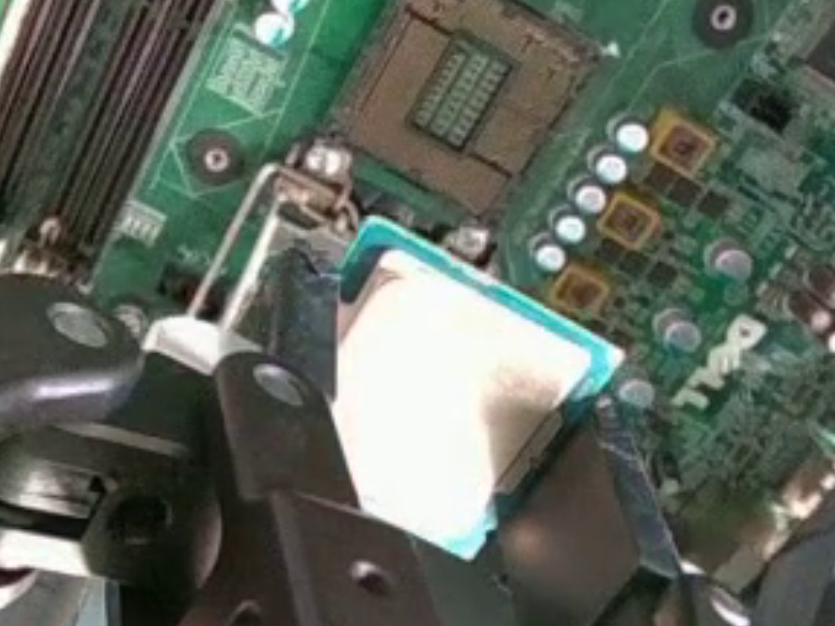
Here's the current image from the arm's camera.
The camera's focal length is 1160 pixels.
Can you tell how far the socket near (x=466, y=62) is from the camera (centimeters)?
The depth is 23.2 cm.
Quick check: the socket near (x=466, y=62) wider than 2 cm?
yes
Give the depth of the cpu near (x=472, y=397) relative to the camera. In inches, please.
5.9 in from the camera.
